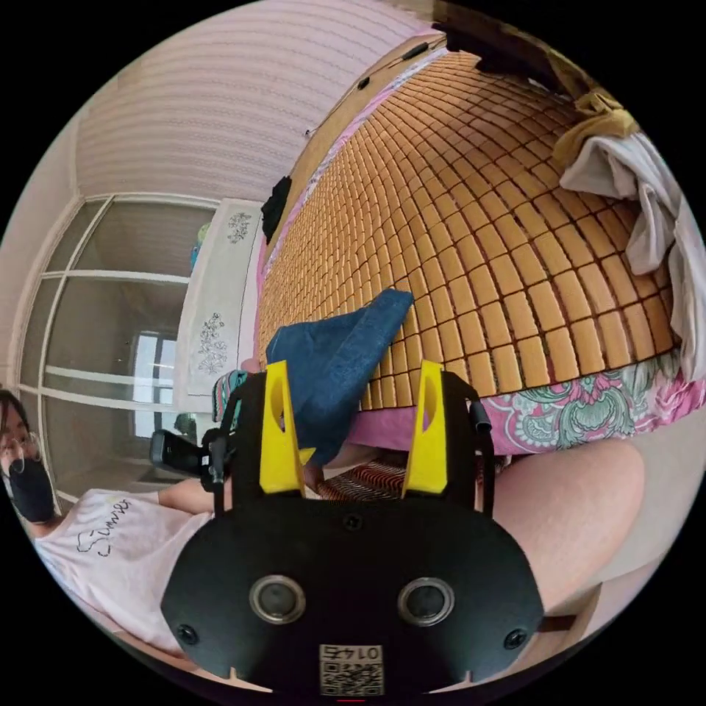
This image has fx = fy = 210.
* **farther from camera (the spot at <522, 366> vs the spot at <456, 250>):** The spot at <456, 250>.
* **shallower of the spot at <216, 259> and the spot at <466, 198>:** The spot at <466, 198>.
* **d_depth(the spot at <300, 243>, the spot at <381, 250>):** 14 inches.
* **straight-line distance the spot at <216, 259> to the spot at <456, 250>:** 67 inches.
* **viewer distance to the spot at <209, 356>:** 46 inches.
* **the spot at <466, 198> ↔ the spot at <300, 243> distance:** 25 inches.
